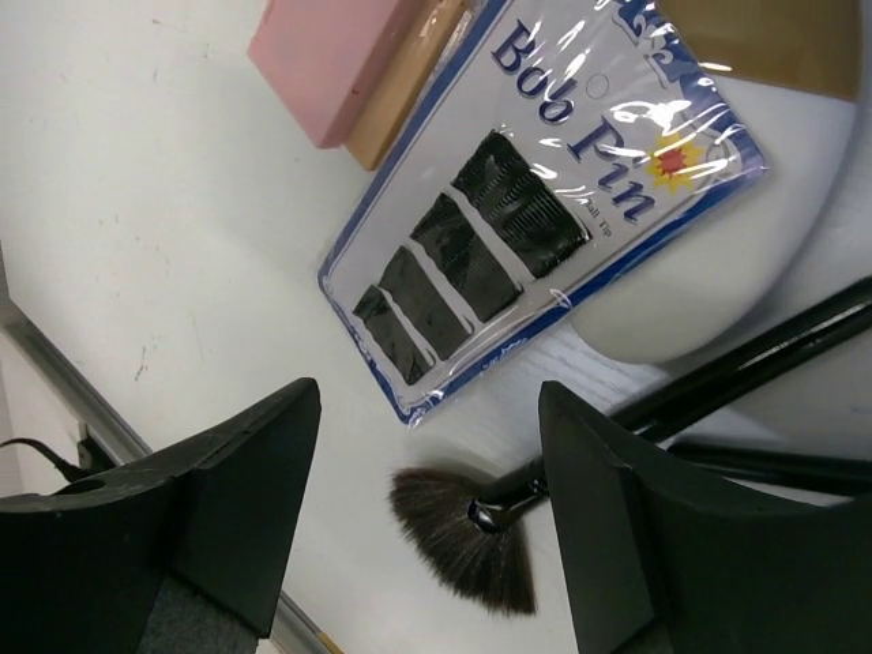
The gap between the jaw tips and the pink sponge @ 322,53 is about 4.7 in.
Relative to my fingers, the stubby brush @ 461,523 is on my right.
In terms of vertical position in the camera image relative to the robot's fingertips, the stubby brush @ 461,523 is further down.
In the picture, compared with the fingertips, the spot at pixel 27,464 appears lower.
